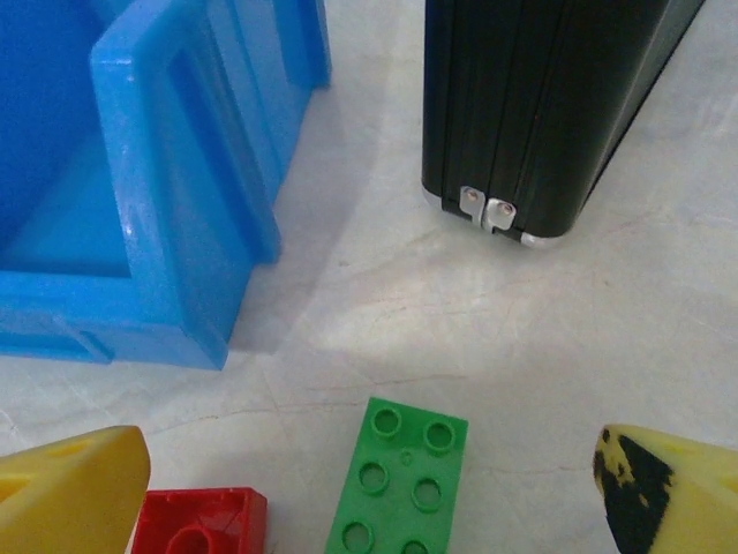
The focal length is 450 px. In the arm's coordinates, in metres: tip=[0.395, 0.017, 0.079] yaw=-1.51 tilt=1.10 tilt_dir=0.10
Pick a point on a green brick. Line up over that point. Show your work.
Green brick: pixel (398, 478)
Going straight down, the gripper lands at: (381, 492)
Error right in the picture ≈ 0.005 m
Error up in the picture ≈ 0.005 m
Picture right, in the arm's axes = (cos(yaw), sin(yaw)) = (cos(-1.51), sin(-1.51)) = (0.061, -0.998)
Picture up, in the arm's axes = (-sin(yaw), cos(yaw)) = (0.998, 0.061)
Move = error right × picture right + error up × picture up = 0.005 × (0.061, -0.998) + 0.005 × (0.998, 0.061) = (0.005, -0.005) m
New position = tip + move = (0.395, 0.017) + (0.005, -0.005) = (0.400, 0.012) m
Length of the move = √(0.005² + (-0.005)²) = 0.007 m
Lined up to begin with (within 0.02 m)? 0.007 < 0.02, so yes
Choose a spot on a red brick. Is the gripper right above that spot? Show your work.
Red brick: pixel (197, 521)
Going straight down, the gripper lands at: (381, 492)
Error right in the picture ≈ -0.055 m
Error up in the picture ≈ -0.005 m
Picture right, in the arm's axes = (cos(yaw), sin(yaw)) = (cos(-1.51), sin(-1.51)) = (0.061, -0.998)
Picture up, in the arm's axes = (-sin(yaw), cos(yaw)) = (0.998, 0.061)
Move = error right × picture right + error up × picture up = -0.055 × (0.061, -0.998) + (-0.005) × (0.998, 0.061) = (-0.008, 0.055) m
New position = tip + move = (0.395, 0.017) + (-0.008, 0.055) = (0.387, 0.072) m
Length of the move = √((-0.008)² + 0.055²) = 0.056 m
Lined up (within 0.02 m)? 0.056 ≥ 0.02, so no
